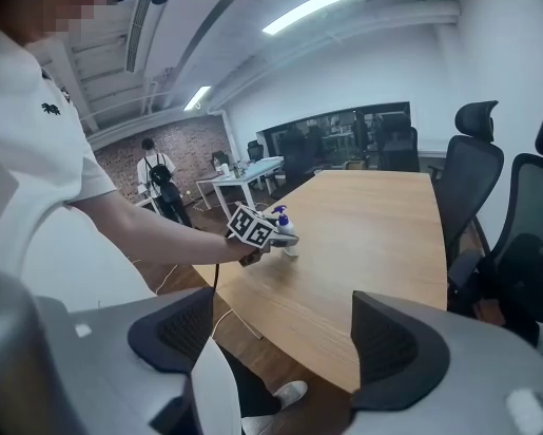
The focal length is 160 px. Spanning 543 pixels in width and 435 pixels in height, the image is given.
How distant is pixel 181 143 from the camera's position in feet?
9.477

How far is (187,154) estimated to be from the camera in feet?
9.891

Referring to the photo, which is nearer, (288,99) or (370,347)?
(370,347)

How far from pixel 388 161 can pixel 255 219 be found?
1.427 m

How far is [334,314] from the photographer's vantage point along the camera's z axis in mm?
244

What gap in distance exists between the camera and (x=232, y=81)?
234.6 cm

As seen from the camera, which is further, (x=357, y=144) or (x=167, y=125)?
(x=167, y=125)

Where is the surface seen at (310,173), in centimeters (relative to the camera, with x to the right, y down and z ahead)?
(34.3, -39.1, 136.4)

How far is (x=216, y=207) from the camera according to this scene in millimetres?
2632

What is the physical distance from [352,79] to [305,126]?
98.4cm

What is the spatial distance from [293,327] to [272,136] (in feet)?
10.277

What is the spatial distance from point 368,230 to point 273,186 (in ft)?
7.742

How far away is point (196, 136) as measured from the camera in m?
3.058

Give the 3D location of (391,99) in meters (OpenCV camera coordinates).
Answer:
(1.402, -1.422, 1.352)

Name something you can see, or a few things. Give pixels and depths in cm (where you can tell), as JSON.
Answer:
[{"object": "bottle", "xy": [282, 230], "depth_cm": 41.4}, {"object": "person", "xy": [157, 180]}]

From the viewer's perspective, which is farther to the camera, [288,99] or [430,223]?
[288,99]

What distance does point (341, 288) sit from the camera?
285 millimetres

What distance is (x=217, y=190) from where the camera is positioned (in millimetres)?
1791
